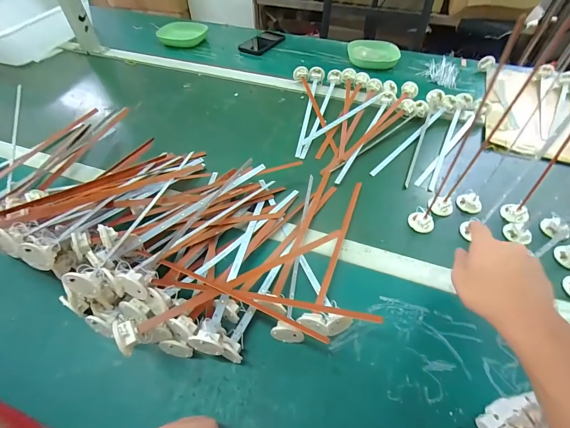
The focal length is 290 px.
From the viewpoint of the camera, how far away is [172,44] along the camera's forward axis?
0.911m

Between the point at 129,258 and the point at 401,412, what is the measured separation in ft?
1.240

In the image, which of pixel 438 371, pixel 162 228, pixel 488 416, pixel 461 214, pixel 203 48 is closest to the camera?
pixel 488 416

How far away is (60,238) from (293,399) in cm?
33.2

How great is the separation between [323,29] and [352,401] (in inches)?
56.93

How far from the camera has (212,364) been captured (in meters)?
0.345

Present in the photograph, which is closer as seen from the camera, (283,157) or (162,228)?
(162,228)

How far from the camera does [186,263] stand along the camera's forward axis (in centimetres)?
40.6

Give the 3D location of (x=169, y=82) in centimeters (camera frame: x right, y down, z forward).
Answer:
(-30.8, -35.1, 77.2)

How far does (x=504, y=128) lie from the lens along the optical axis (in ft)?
2.076

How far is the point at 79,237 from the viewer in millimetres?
369

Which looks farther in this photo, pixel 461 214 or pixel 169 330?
pixel 461 214

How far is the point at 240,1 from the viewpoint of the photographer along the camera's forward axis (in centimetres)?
176.9

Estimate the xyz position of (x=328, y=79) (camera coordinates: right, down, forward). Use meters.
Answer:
(0.110, -0.341, 0.734)

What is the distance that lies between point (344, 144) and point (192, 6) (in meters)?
2.078

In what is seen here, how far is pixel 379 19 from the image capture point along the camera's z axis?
66.91 inches

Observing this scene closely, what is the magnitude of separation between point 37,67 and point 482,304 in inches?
48.66

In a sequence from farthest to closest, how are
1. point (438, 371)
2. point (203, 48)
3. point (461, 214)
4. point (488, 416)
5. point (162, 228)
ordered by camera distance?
point (203, 48) > point (461, 214) > point (162, 228) > point (438, 371) > point (488, 416)

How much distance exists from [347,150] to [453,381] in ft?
1.367

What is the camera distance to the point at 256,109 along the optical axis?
0.713 meters

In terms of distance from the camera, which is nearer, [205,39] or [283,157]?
[283,157]

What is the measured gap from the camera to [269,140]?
0.629m

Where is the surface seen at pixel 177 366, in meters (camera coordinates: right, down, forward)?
(-0.127, 0.180, 0.344)
